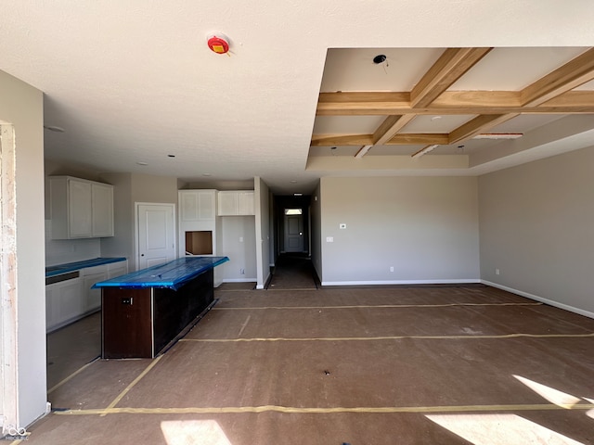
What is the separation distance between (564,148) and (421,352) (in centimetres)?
383

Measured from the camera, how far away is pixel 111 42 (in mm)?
1381

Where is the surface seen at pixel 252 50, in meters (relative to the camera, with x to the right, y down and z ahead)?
(-0.26, -1.03, 1.46)

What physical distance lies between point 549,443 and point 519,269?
417 cm

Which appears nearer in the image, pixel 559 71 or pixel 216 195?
pixel 559 71

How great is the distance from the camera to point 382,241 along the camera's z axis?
579cm

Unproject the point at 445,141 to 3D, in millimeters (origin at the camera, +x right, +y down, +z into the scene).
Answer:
(2389, -1303, 3914)

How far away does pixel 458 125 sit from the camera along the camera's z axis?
3.57 meters

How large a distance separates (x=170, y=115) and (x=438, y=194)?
5.73 m

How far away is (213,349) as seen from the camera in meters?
2.85

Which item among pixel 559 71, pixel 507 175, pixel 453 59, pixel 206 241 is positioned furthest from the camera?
pixel 206 241

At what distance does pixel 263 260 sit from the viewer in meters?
5.88

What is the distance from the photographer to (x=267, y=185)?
6.90m

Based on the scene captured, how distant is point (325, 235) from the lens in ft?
19.1

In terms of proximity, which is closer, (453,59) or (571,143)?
(453,59)

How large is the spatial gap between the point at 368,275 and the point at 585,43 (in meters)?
4.93

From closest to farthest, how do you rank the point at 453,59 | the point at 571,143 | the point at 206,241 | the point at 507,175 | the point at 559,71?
the point at 453,59 → the point at 559,71 → the point at 571,143 → the point at 507,175 → the point at 206,241

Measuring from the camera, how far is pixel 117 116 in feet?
7.69

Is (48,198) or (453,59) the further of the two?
(48,198)

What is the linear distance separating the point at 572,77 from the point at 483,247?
4.49 meters

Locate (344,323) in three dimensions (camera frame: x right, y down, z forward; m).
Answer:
(0.70, 1.48, 3.58)

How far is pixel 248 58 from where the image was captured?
1533mm

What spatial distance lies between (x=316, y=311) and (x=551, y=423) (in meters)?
2.79
